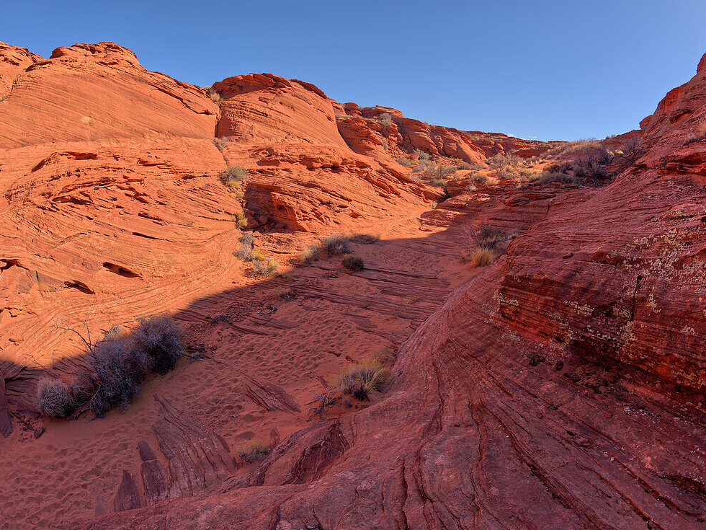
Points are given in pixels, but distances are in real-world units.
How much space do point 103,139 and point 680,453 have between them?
17.3m

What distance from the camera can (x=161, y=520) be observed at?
2194 millimetres

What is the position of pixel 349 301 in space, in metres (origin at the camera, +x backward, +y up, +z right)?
(-8.50, -0.97, -0.07)

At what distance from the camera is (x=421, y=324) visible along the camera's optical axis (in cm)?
635

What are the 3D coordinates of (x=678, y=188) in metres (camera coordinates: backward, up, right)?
(-3.45, 0.86, 3.65)

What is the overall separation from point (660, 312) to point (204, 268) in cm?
994

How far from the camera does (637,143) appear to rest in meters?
12.4

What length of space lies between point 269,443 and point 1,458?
3632 millimetres

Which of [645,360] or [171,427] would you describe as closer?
[645,360]

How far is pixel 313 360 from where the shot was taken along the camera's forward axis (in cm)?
621

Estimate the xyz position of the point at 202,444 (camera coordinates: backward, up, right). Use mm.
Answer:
(-4435, -2494, -2081)

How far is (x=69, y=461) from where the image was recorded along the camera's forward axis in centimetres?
432

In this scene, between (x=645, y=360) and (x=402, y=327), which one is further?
(x=402, y=327)

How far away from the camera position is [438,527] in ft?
5.59

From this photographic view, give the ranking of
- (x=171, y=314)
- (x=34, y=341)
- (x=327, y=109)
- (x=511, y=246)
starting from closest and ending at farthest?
(x=511, y=246) → (x=34, y=341) → (x=171, y=314) → (x=327, y=109)

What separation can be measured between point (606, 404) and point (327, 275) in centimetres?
838

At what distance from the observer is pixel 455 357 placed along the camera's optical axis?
12.2ft

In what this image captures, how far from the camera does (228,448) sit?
432 centimetres

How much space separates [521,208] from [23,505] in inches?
548

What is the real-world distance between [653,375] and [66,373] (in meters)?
7.92

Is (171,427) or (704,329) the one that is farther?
(171,427)

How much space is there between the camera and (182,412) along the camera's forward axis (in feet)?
16.5

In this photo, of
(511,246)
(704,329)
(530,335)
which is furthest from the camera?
(511,246)
